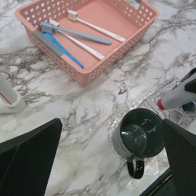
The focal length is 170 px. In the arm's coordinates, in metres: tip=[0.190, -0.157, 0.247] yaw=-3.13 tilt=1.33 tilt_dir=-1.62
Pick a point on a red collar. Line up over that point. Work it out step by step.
Red collar: at (160, 104)
Going straight down, the gripper lands at: (88, 158)
Error right in the picture ≈ 0.130 m
Error up in the picture ≈ 0.097 m
Picture right, in the arm's axes = (cos(yaw), sin(yaw)) = (cos(-3.13), sin(-3.13)) = (-1.000, -0.012)
Picture up, in the arm's axes = (-sin(yaw), cos(yaw)) = (0.012, -1.000)
Move = error right × picture right + error up × picture up = 0.130 × (-1.000, -0.012) + 0.097 × (0.012, -1.000) = (-0.129, -0.099) m
Target = tip + move = (0.190, -0.157) + (-0.129, -0.099) = (0.061, -0.256) m
Distance to move = √((-0.129)² + (-0.099)²) = 0.163 m
Already lined up (within 0.02 m)? 0.163 ≥ 0.02, so no
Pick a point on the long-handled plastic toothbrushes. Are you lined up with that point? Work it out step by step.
Long-handled plastic toothbrushes: at (87, 36)
Going straight down, the gripper lands at: (88, 158)
Error right in the picture ≈ -0.028 m
Error up in the picture ≈ 0.306 m
Picture right, in the arm's axes = (cos(yaw), sin(yaw)) = (cos(-3.13), sin(-3.13)) = (-1.000, -0.012)
Picture up, in the arm's axes = (-sin(yaw), cos(yaw)) = (0.012, -1.000)
Move = error right × picture right + error up × picture up = -0.028 × (-1.000, -0.012) + 0.306 × (0.012, -1.000) = (0.032, -0.306) m
Target = tip + move = (0.190, -0.157) + (0.032, -0.306) = (0.222, -0.463) m
Distance to move = √(0.032² + (-0.306)²) = 0.308 m
Lined up (within 0.02 m)? 0.308 ≥ 0.02, so no
